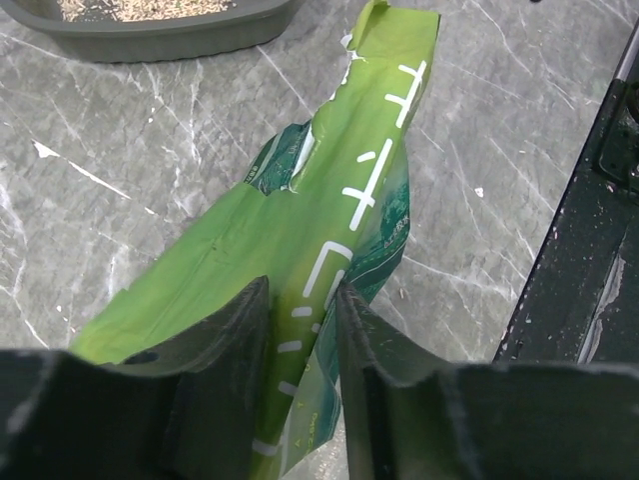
Q1. How close are the fingertips to the green bag at (329, 200), distance-wise (centimetres)? No need to be exact. Digits only.
A1. 4

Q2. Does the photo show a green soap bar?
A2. no

